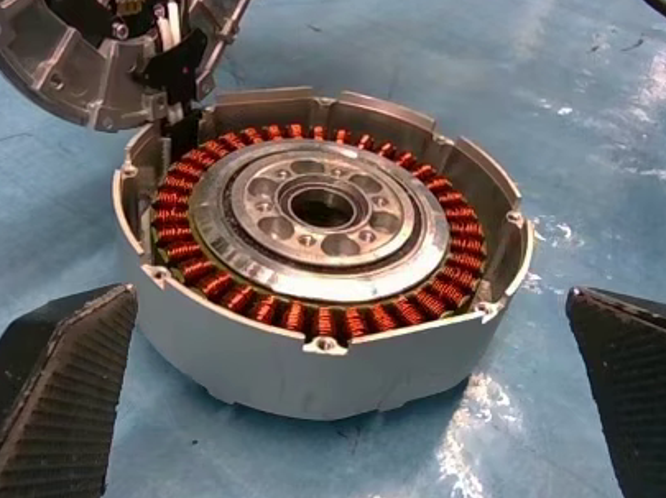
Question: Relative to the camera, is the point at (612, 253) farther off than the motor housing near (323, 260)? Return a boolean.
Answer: true

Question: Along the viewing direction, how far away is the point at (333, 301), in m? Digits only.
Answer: 0.128

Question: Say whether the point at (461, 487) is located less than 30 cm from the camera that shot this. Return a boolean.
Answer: true

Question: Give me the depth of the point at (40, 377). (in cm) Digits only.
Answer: 6.8

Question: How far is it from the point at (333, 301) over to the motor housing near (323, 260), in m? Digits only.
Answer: 0.011

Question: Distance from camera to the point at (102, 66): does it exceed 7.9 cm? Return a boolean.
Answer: true

